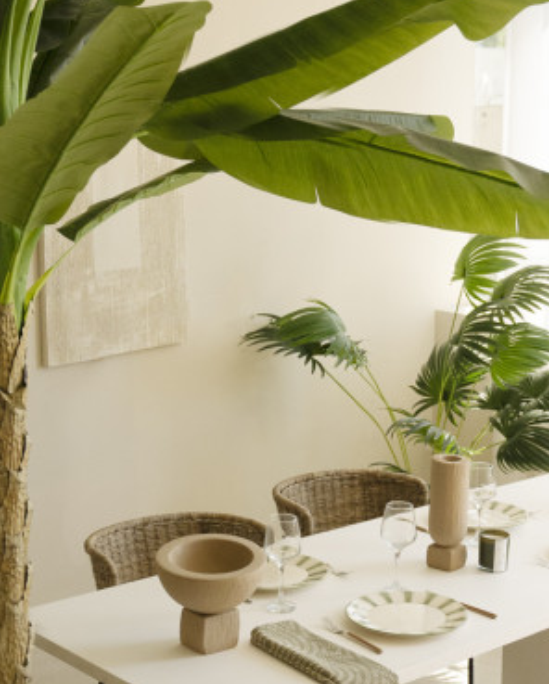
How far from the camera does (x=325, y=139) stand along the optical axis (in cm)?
230

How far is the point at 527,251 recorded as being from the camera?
562 cm

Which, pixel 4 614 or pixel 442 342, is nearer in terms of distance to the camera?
pixel 4 614

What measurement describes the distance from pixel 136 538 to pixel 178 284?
1375mm

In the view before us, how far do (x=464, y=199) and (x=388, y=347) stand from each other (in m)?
3.62

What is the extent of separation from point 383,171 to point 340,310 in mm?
3339

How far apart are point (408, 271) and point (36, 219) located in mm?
3876

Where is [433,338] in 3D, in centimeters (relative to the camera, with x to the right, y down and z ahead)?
(68, -2, 605)

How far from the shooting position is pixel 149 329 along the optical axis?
4.98m

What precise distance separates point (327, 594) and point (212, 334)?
208 centimetres

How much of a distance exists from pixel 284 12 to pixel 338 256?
3.13 ft

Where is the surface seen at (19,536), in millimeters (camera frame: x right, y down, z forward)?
(-431, 332, 2451)

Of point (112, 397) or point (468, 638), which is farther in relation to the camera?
point (112, 397)

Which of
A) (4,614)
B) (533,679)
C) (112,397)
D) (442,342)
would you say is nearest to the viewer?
(4,614)

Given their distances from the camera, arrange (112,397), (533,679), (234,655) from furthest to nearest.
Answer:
(112,397) → (533,679) → (234,655)

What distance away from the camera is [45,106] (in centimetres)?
185

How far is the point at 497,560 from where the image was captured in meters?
3.39

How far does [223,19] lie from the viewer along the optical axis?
5.07m

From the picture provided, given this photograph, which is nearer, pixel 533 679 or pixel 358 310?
pixel 533 679

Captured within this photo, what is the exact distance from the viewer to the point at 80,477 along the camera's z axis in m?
4.91

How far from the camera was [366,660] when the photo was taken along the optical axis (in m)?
2.87

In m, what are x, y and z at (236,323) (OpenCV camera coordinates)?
(-0.14, -0.07, 5.30)

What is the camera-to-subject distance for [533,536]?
145 inches
